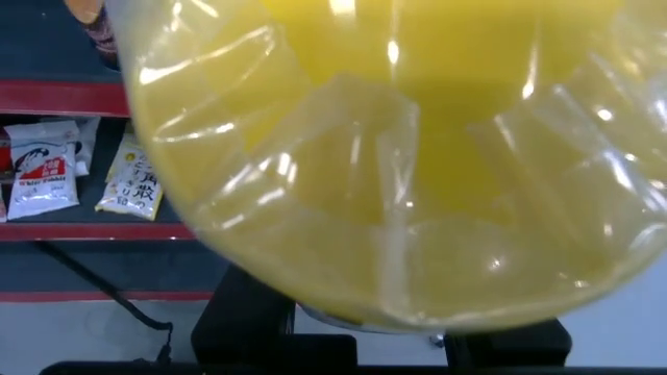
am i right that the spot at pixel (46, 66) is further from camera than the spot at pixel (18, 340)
Nope
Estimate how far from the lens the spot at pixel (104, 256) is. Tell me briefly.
Depth: 110.5 centimetres.
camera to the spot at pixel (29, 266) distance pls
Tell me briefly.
108.2 centimetres or so.
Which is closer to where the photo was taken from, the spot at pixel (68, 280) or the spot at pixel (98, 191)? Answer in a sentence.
That's the spot at pixel (98, 191).
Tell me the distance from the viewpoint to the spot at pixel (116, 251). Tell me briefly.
Maybe 111.5 centimetres.
